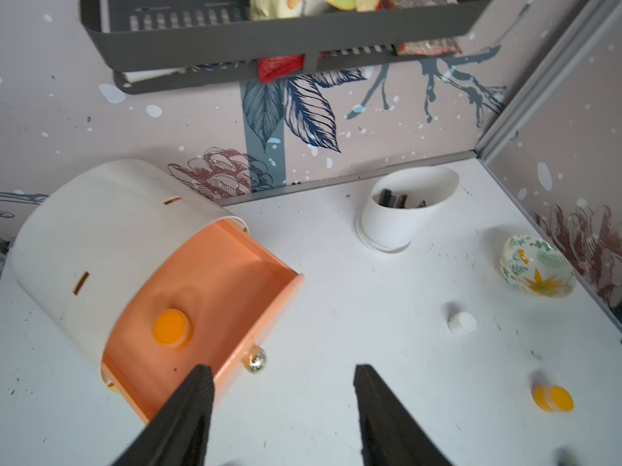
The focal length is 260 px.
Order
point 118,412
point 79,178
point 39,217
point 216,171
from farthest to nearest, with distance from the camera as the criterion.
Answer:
point 216,171 > point 118,412 > point 79,178 > point 39,217

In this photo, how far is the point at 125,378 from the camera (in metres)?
0.239

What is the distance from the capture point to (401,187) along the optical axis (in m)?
0.544

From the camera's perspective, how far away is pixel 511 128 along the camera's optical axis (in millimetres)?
719

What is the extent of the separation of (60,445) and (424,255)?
682mm

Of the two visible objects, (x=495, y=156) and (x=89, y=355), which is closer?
(x=89, y=355)

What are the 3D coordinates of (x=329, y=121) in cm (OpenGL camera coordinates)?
(3.7, 23.0, -57.6)

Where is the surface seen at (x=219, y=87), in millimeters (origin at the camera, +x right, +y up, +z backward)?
(-161, 237, -436)

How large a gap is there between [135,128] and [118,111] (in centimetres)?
3.5

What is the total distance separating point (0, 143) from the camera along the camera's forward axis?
367 mm

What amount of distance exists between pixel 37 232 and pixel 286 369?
37.5 cm

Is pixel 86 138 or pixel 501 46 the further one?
pixel 501 46

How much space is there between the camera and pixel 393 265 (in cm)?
56.0

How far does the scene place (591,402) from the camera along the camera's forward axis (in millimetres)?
480

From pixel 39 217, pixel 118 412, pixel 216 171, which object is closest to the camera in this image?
pixel 39 217

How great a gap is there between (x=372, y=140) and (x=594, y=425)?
609 mm

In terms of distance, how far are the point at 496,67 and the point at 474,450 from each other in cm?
70.1

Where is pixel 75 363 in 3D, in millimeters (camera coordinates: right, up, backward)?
(-385, -199, -394)

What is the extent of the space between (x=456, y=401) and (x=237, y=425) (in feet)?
1.140

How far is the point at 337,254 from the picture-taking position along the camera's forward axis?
0.556 m

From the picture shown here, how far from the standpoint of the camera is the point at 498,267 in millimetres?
588

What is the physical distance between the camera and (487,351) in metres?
0.498

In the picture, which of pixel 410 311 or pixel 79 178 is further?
pixel 410 311
